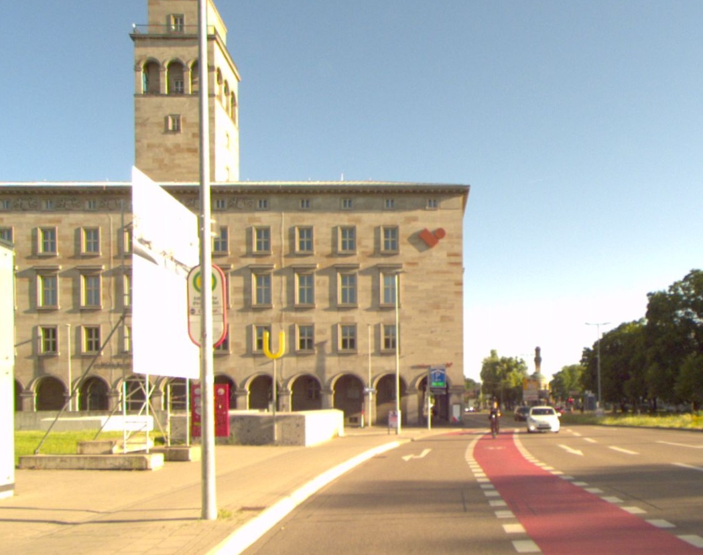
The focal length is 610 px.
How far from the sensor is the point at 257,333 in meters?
53.0

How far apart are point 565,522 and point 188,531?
4.80 m

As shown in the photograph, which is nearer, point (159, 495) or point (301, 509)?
point (301, 509)

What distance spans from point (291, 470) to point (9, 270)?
23.1 feet

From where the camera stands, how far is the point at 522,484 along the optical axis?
10776 millimetres

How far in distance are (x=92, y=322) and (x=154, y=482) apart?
4523 centimetres

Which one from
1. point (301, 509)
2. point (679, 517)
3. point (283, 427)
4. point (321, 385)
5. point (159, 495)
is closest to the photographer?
point (679, 517)

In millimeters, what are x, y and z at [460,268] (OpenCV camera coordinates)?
(9567, -736, 52012)

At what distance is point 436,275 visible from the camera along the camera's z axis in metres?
51.7

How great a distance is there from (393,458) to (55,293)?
44.5 m

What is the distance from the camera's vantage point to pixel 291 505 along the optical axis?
31.1 feet

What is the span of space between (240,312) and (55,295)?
15.2m

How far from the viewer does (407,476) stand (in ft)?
45.4

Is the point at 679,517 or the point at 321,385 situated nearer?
the point at 679,517

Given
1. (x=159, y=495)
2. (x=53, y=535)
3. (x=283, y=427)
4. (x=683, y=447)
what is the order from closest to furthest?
(x=53, y=535) → (x=159, y=495) → (x=683, y=447) → (x=283, y=427)

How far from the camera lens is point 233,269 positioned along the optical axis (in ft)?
178

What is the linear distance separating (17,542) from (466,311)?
151ft

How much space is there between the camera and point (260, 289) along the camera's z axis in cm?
5773

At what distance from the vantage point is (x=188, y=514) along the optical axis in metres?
8.82

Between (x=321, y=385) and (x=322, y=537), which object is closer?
(x=322, y=537)

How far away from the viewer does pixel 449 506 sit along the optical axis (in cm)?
946

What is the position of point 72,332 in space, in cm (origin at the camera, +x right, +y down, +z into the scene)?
(-2265, 498, 5489)

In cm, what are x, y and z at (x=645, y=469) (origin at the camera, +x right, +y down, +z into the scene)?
(648, 409, 1210)
